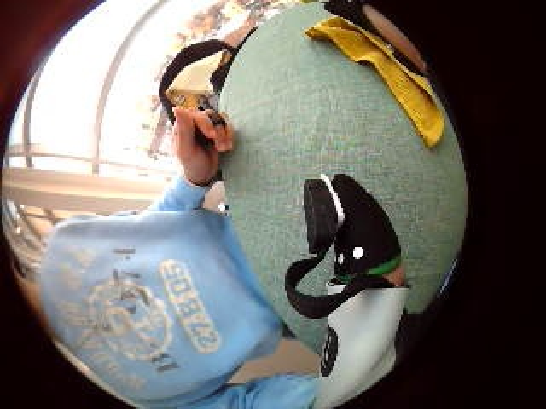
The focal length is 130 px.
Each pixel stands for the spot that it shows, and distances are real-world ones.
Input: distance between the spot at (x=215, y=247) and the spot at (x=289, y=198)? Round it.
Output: 18 cm
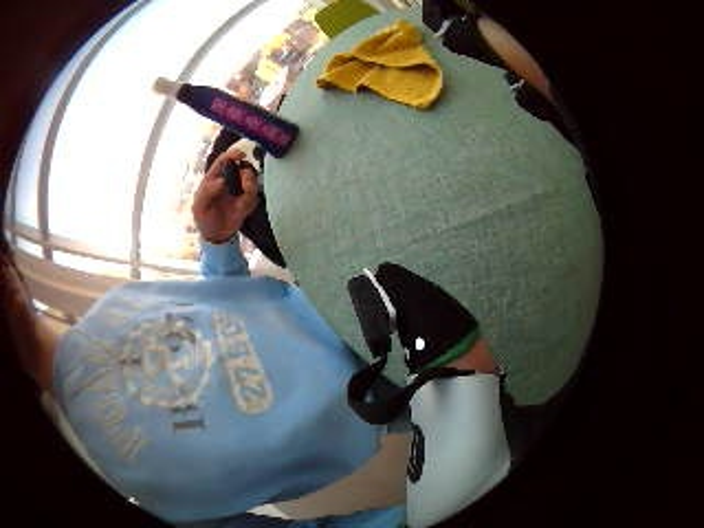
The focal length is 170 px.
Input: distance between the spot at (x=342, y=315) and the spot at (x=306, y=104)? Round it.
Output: 39 cm
